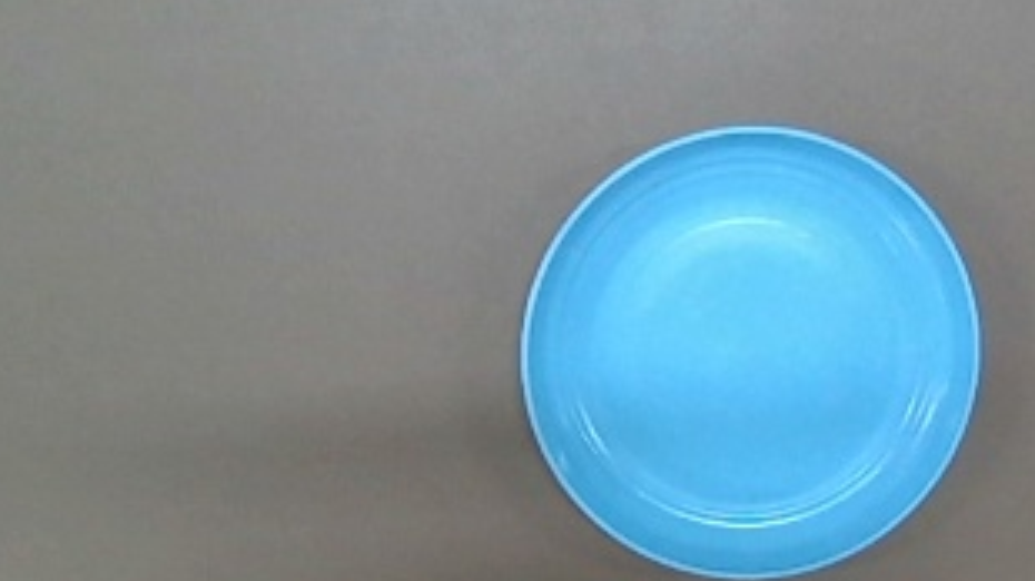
**Question:** I'm about to grab the blue plate. How wide is it (meters)? Roughly is fine. Format: JSON
**Answer:** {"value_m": 0.20}

